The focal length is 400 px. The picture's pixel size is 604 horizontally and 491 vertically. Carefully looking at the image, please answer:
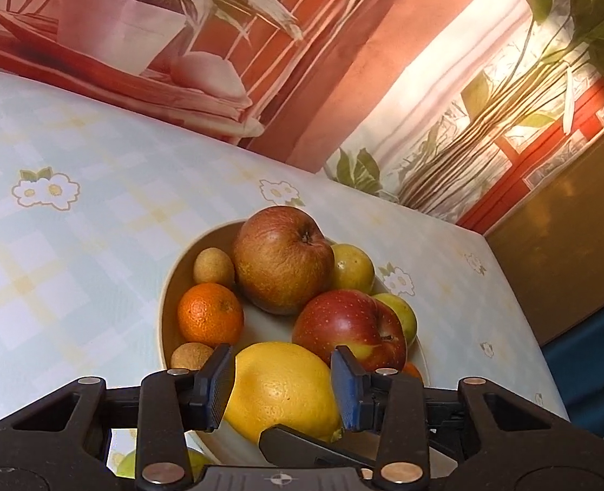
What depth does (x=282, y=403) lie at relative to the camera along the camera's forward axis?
0.547ft

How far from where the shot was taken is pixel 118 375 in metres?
0.183

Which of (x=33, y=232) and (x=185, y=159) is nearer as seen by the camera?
(x=33, y=232)

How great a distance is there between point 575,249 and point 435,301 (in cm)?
49.1

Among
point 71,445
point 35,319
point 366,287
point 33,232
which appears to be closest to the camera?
point 71,445

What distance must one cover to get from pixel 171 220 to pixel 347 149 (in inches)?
13.40

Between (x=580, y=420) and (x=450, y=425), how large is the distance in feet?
2.620

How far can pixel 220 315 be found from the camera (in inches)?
7.98

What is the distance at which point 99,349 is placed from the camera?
185mm

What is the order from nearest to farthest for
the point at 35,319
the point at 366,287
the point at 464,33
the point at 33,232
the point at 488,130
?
the point at 35,319 < the point at 33,232 < the point at 366,287 < the point at 464,33 < the point at 488,130

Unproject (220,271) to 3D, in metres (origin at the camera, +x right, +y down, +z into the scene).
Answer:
(-0.046, 0.015, 0.227)

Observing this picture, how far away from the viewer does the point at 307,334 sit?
0.213 metres

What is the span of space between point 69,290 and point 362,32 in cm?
38.5

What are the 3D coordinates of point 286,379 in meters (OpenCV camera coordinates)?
(-0.007, 0.059, 0.172)

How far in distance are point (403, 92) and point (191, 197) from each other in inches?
12.78

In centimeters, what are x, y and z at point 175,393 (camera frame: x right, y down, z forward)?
(-3.0, 3.6, 9.0)

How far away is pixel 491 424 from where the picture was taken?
0.073 m

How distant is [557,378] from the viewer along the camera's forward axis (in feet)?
2.376

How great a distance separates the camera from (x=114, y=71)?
372 millimetres

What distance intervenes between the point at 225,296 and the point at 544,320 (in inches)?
31.94

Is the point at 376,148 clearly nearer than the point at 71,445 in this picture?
No

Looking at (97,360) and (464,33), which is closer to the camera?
(97,360)

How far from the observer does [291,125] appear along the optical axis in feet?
1.634
